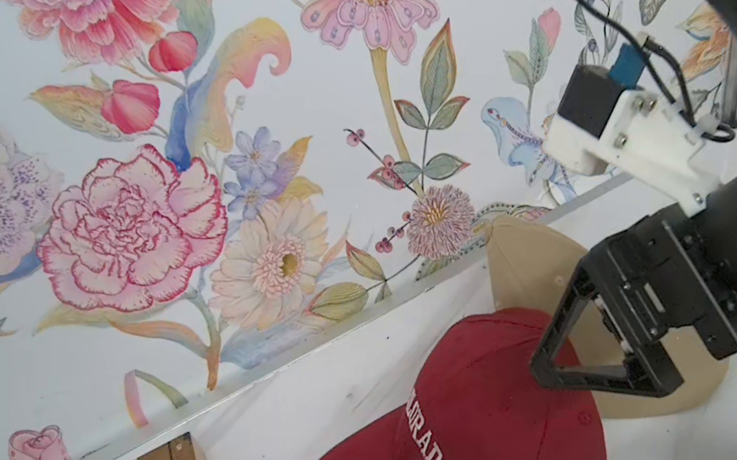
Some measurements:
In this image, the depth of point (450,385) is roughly 0.370 meters.
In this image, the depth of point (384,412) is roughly 0.486 meters.
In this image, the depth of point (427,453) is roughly 0.364 meters.
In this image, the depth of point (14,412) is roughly 0.527 meters.
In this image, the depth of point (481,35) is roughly 0.602 meters.
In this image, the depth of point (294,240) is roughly 0.582 meters.
